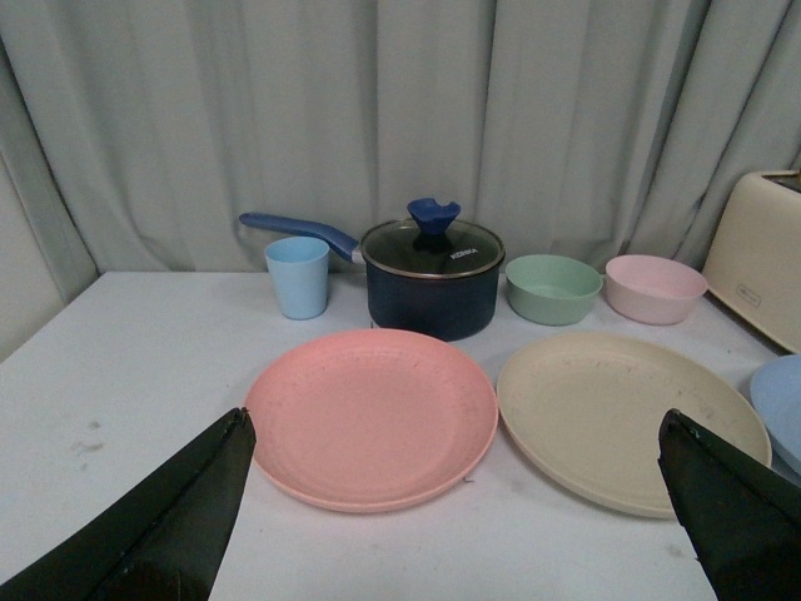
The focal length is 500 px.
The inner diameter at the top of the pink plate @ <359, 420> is 20.7 centimetres.
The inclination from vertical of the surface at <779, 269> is 2°.
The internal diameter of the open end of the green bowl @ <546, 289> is 10.9 centimetres.
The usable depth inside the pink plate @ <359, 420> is 3.0 centimetres.
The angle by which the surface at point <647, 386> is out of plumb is 85°.
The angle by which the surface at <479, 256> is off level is 17°.
